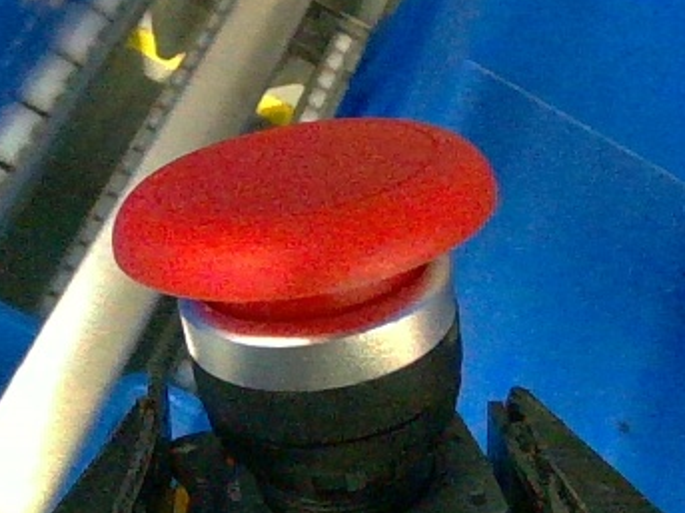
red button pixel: (310, 220)
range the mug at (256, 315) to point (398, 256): No mug in view
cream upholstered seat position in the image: Not in this picture
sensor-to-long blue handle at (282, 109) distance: No long blue handle visible
